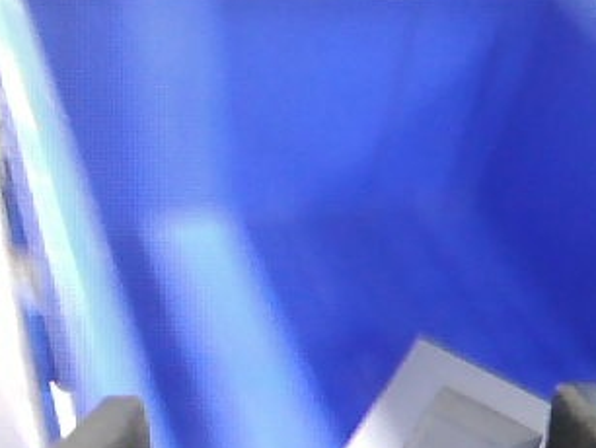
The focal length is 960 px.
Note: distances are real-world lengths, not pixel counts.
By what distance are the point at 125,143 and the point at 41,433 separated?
0.17 meters

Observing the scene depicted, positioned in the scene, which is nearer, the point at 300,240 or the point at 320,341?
the point at 320,341

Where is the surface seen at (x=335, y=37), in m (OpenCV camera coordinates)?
(0.022, -0.108, 0.553)

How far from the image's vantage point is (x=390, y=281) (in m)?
0.60

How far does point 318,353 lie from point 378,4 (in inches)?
7.95

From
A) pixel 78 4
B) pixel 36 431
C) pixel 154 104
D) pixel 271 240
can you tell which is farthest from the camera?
pixel 271 240

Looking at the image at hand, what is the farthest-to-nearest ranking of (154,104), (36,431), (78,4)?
(154,104), (78,4), (36,431)

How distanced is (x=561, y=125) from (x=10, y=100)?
13.29 inches

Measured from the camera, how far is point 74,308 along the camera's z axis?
30.8 cm

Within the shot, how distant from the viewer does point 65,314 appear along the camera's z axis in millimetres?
309

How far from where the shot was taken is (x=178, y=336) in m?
0.53

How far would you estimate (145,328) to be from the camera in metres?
0.53

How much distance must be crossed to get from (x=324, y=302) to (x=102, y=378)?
0.30 m

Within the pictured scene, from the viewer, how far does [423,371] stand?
0.43m

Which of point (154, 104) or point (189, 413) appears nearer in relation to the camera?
point (189, 413)

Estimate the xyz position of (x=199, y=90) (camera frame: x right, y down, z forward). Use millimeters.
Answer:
(-56, -75, 545)

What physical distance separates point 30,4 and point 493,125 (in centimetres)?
30.8

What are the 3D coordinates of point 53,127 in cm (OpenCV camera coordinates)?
(-9.5, -3.8, 38.1)

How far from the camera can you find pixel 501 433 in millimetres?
413

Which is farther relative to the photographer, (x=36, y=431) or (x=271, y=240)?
(x=271, y=240)

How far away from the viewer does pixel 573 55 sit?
1.872 ft

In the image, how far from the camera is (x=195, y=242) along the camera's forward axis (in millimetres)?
592

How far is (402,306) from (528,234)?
0.10 meters
